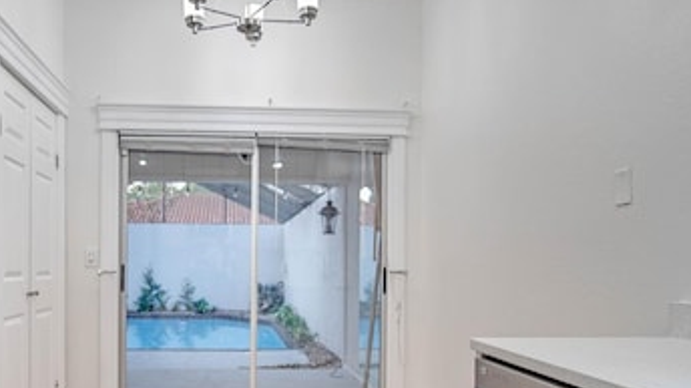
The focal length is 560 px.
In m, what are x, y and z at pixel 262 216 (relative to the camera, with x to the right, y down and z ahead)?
(-0.61, 0.16, 3.96)

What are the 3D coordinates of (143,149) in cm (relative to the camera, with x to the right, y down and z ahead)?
(-142, -31, 381)

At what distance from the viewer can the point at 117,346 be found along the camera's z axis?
3.57 metres

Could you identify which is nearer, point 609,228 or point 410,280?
point 609,228

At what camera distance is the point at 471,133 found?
338cm

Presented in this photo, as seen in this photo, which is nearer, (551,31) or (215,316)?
(551,31)

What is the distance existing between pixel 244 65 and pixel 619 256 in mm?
2740

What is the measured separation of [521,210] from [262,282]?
1.89 meters

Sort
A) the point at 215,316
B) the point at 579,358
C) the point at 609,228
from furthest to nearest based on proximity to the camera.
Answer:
the point at 215,316 > the point at 609,228 > the point at 579,358

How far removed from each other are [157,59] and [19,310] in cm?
196

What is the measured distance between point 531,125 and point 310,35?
1918 millimetres

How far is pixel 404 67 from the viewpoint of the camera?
421 centimetres

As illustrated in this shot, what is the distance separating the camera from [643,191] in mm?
1977

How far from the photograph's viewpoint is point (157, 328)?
12.2ft

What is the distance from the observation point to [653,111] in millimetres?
1965

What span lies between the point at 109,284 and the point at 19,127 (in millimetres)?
1264

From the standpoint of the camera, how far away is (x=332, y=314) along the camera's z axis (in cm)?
399

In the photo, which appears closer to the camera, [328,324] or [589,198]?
[589,198]

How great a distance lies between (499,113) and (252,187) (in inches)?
67.6

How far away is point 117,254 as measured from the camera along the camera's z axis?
11.9ft

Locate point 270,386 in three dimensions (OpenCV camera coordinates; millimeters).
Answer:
(-545, 1377, 3831)

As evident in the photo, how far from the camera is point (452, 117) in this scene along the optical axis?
12.0ft

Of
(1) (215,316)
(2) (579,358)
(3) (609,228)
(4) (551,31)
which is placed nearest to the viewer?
(2) (579,358)
